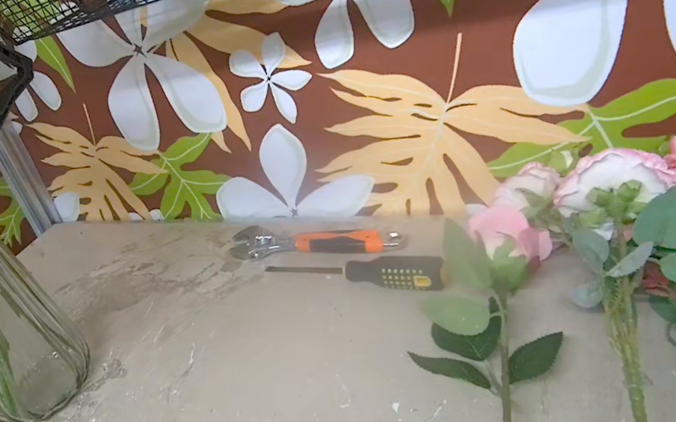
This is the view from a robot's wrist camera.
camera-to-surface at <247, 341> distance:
454 mm
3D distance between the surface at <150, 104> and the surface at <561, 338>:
527 mm
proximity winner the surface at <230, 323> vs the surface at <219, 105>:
the surface at <230, 323>
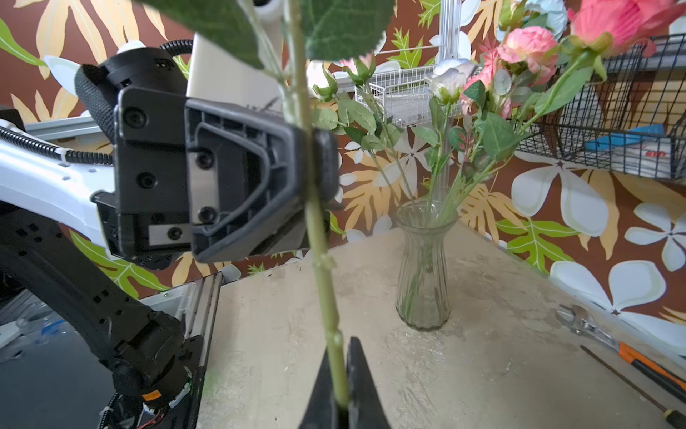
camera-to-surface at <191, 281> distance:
671 mm
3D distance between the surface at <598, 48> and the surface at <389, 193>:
570 mm
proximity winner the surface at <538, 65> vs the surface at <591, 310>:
the surface at <538, 65>
